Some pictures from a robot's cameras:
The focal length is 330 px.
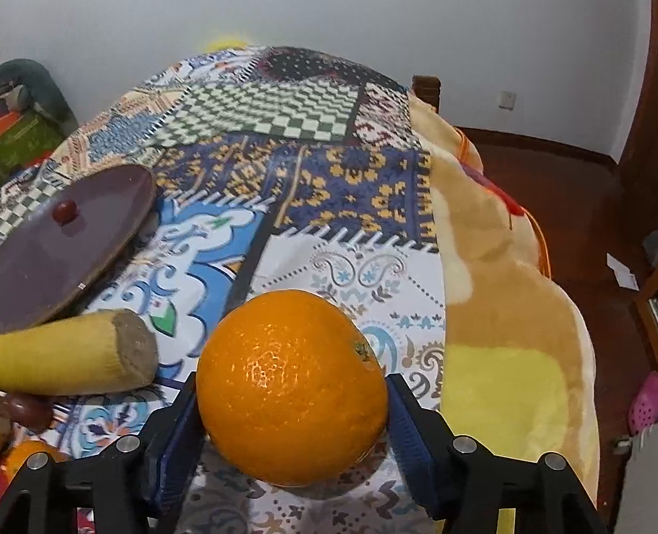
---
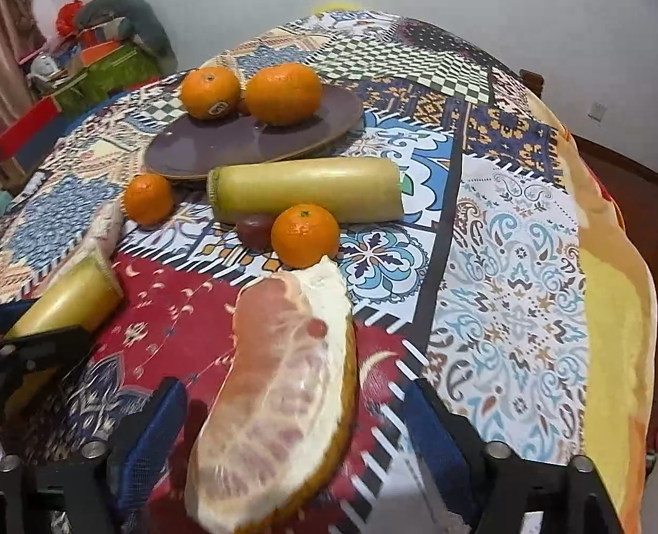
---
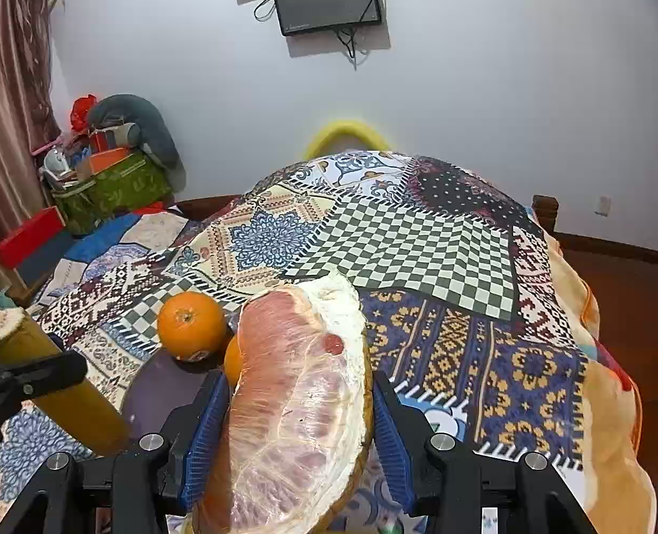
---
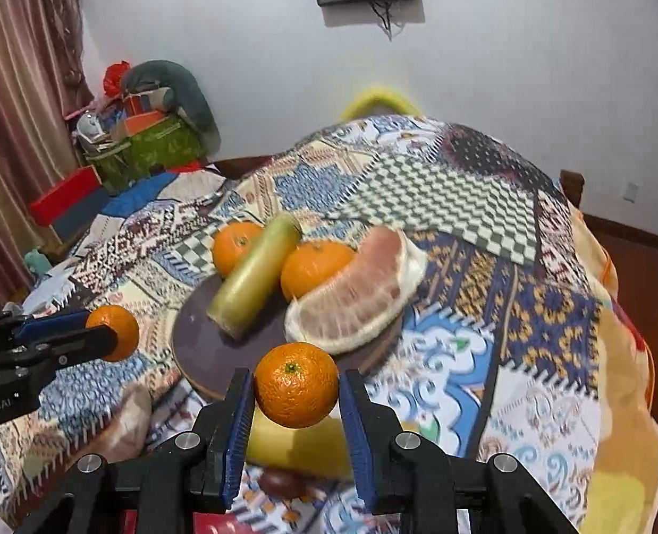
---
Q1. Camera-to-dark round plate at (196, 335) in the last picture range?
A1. 26.1 cm

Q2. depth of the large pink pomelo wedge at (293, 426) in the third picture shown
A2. 8.9 cm

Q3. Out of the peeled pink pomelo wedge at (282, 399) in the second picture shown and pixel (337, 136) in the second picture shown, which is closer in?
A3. the peeled pink pomelo wedge at (282, 399) in the second picture shown

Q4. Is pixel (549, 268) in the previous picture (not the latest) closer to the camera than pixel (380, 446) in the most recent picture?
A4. no

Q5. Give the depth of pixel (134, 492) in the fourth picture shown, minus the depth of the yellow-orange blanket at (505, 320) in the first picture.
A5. -11.0 cm

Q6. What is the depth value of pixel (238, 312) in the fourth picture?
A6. 24.7 cm

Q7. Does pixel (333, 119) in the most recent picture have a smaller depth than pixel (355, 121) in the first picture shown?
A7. no

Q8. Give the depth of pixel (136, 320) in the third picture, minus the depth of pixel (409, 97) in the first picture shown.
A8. -13.6 cm

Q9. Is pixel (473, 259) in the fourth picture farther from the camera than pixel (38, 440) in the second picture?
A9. yes

